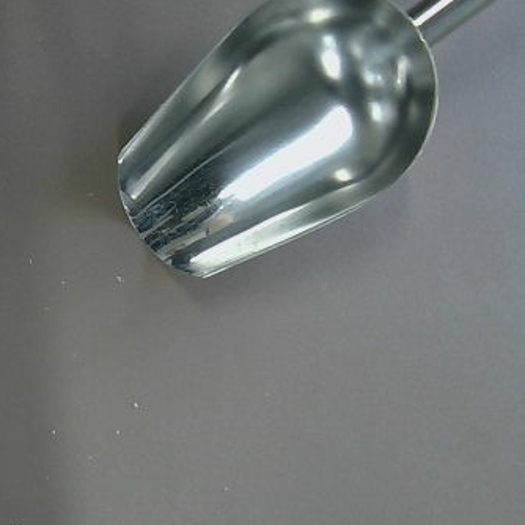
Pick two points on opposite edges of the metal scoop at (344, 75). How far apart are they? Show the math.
Actual size ≈ 9.2 cm
Edges: (268, 0), (419, 150)
Size in the image = √((419 - 268)² + (150 - 0)²) = 213 px
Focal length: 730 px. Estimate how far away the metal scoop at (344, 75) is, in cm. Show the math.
Distance from the camera = focal length · actual size / size in the image = 730 · 9.2 / 213 = 31.5 cm
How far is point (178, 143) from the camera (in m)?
0.33
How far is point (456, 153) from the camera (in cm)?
35.2
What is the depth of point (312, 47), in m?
0.32
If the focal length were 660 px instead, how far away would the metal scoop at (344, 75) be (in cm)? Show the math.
Distance from the camera = focal length · actual size / size in the image = 660 · 9.2 / 213 = 28.5 cm
